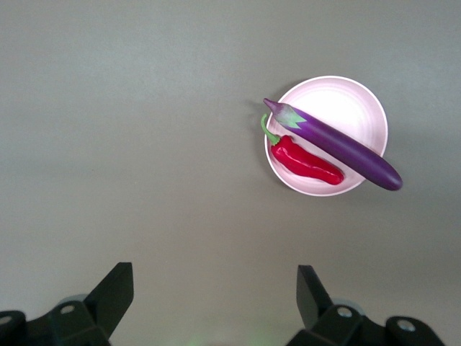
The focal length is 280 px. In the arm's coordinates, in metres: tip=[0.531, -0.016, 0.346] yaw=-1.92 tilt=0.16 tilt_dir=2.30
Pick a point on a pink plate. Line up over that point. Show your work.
Pink plate: at (338, 97)
Going straight down, the gripper lands at: (242, 165)
Error right in the picture ~ 0.159 m
Error up in the picture ~ 0.115 m
Picture right, in the arm's axes = (cos(yaw), sin(yaw)) = (cos(-1.92), sin(-1.92)) = (-0.342, -0.940)
Picture up, in the arm's axes = (-sin(yaw), cos(yaw)) = (0.940, -0.342)
Move = error right * picture right + error up * picture up = 0.159 * (-0.342, -0.940) + 0.115 * (0.940, -0.342) = (0.054, -0.189) m
New position = tip + move = (0.531, -0.016) + (0.054, -0.189) = (0.585, -0.205) m
Distance to move = sqrt(0.054**2 + (-0.189)**2) = 0.197 m
Lined up to begin with (within 0.02 m)? 0.197 >= 0.02, so no
